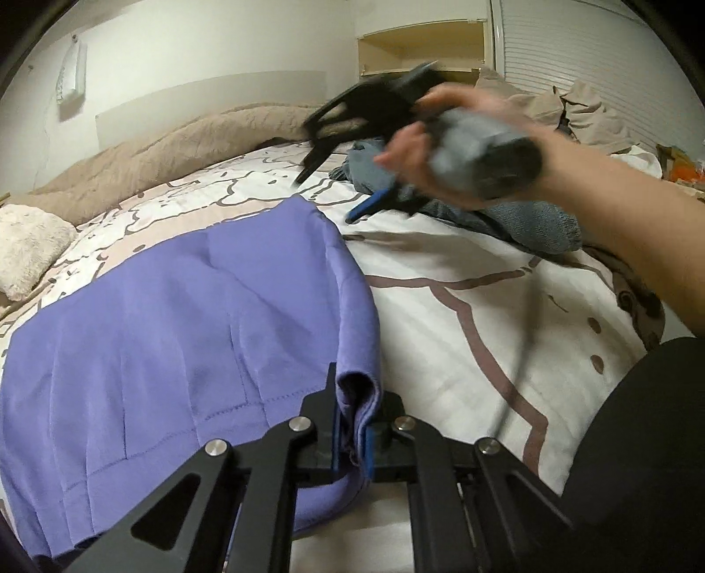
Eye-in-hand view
Q1. How far is the bed at (463, 317) from me, looking through this camera? (Unit: metres) A rough figure will do.
A1. ~0.19 meters

Q2. camera to the surface at (452, 235) distance pls
(Unit: metres) A rough figure will do.
A2. ~0.29 meters

Q3. Give me the depth of the surface at (166, 131). (Unit: metres) A rough figure will do.
A3. ~0.69 meters

Q4. Say the depth of the surface at (346, 496). (Unit: metres) A rough figure will do.
A4. ~0.10 meters

Q5. Let me know whether the surface at (460, 367) is farther from the camera than 0.12 meters. Answer yes or no.
A5. yes

